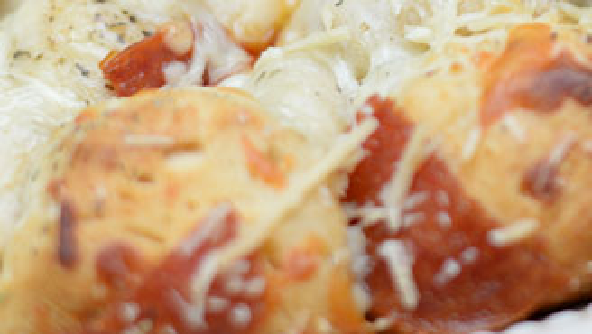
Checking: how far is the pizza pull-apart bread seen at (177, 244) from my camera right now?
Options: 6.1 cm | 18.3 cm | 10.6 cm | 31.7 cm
31.7 cm
